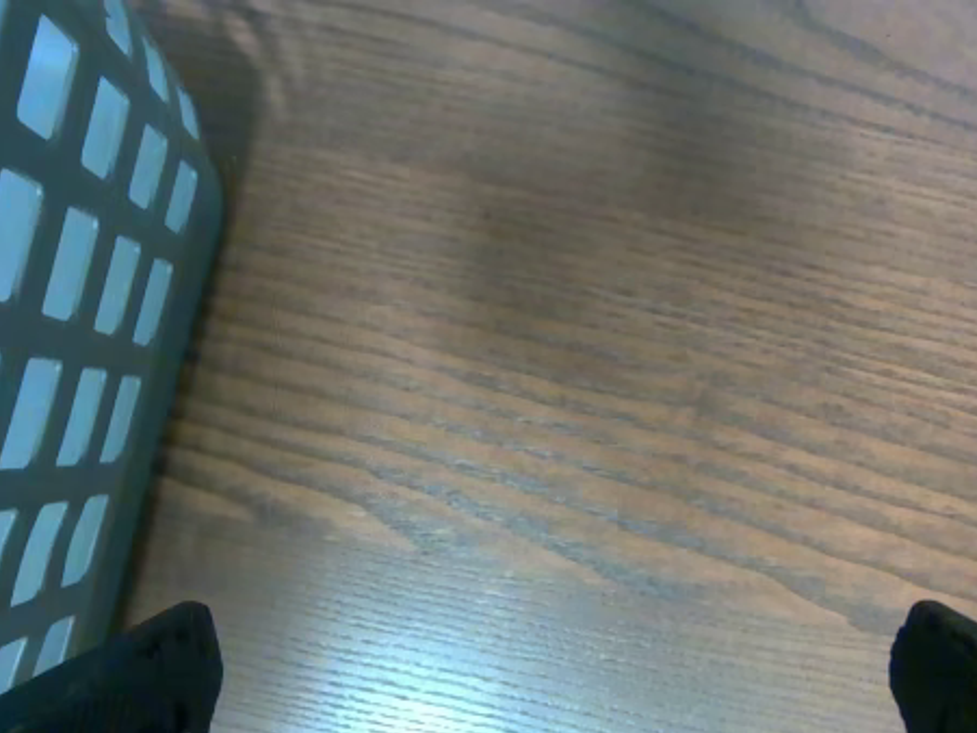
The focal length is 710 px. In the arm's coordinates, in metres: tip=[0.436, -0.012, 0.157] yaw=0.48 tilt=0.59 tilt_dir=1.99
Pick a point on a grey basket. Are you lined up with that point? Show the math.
Grey basket: pixel (40, 185)
Spot straight below the gripper: (535, 543)
Gap right in the picture ≈ -0.108 m
Gap up in the picture ≈ 0.083 m
Picture right, in the arm's axes = (cos(yaw), sin(yaw)) = (cos(0.48), sin(0.48)) = (0.887, 0.462)
Picture up, in the arm's axes = (-sin(yaw), cos(yaw)) = (-0.462, 0.887)
Move = gap right × picture right + gap up × picture up = -0.108 × (0.887, 0.462) + 0.083 × (-0.462, 0.887) = (-0.134, 0.024) m
New position = tip + move = (0.436, -0.012) + (-0.134, 0.024) = (0.302, 0.012) m
Length of the move = √((-0.134)² + 0.024²) = 0.136 m
Lined up (within 0.02 m)? 0.136 ≥ 0.02, so no
